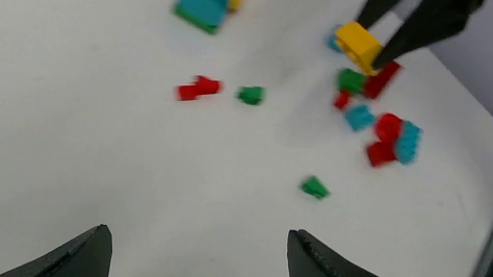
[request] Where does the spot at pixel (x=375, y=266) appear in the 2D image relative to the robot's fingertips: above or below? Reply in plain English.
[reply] The spot at pixel (x=375, y=266) appears below the robot's fingertips in the 2D image.
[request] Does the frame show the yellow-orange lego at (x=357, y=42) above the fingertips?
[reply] Yes.
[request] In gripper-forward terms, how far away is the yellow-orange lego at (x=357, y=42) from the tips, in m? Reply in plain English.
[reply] 0.228 meters from the fingertips.
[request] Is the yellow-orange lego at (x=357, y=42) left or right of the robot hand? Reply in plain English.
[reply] Easy: right.
